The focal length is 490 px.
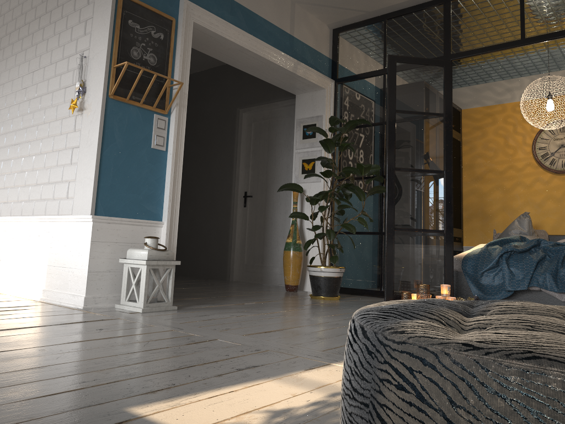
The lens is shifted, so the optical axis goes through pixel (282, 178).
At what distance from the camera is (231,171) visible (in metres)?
6.55

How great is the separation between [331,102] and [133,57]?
2.58 meters

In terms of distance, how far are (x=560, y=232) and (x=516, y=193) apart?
74cm

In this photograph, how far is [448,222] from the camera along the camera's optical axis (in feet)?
14.8

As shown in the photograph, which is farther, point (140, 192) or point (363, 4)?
point (363, 4)

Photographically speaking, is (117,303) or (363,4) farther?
(363,4)

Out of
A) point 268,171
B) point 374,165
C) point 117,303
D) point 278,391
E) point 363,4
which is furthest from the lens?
point 268,171

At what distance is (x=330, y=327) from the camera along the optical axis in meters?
2.79

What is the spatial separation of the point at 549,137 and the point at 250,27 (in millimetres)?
4398

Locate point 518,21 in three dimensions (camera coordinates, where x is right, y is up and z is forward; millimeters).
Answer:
(2130, 1420, 4409)

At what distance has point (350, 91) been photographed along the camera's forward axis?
5.43 meters

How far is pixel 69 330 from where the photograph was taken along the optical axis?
2349mm

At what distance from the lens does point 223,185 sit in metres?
6.61

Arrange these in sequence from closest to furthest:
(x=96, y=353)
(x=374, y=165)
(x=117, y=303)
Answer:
(x=96, y=353) → (x=117, y=303) → (x=374, y=165)

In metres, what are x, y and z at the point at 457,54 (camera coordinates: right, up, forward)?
(1.69, 1.19, 4.71)

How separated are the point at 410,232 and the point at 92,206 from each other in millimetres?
2738

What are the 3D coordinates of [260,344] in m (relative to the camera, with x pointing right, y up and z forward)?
(-0.10, -0.75, 2.20)

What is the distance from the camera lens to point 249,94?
655 centimetres

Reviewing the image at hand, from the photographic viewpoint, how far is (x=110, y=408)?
127cm

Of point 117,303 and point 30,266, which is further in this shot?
point 30,266

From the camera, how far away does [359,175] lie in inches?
186

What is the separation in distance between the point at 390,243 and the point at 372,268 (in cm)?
65

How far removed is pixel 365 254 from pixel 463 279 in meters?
0.99
